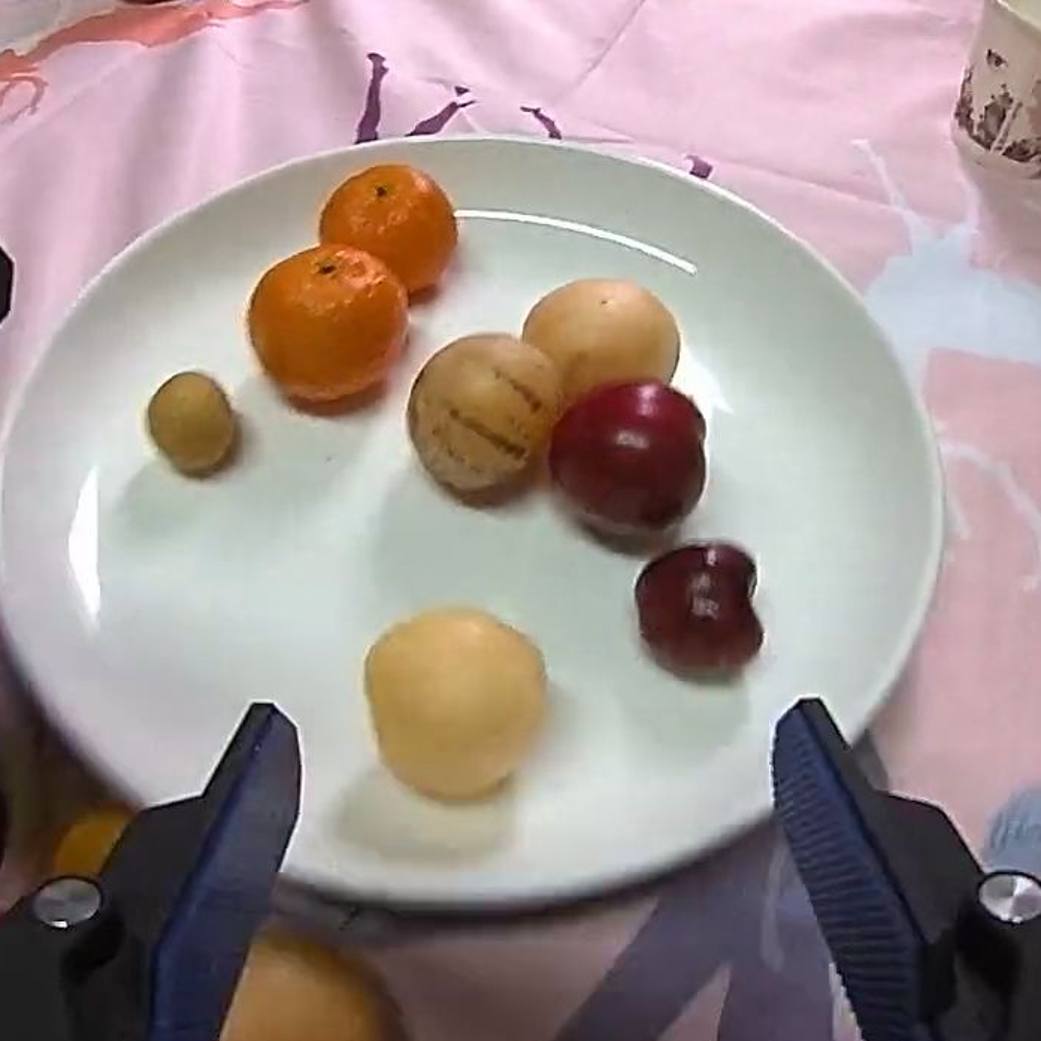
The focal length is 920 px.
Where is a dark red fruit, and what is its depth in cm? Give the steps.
Pixel: (625, 457)
Endpoints: (548, 457), (704, 457)
Apparent size = 704 - 548 = 156 px
Actual size ≈ 3.8 cm
Distance from the camera = focal length * actual size / apparent size = 920 * 3.8 / 156 = 22.4 cm
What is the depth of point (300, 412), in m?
0.265
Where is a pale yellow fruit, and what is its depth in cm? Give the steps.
Pixel: (450, 680)
Endpoints: (440, 608), (478, 797)
Apparent size = sqrt((478 - 440)^2 + (797 - 608)^2) = 193 px
Actual size ≈ 4.1 cm
Distance from the camera = focal length * actual size / apparent size = 920 * 4.1 / 193 = 19.5 cm
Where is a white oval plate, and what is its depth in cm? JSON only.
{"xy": [160, 598], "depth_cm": 22.4}
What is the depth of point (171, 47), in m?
0.430
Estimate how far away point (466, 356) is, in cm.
23.0
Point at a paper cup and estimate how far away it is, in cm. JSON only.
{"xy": [1040, 53], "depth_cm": 33.0}
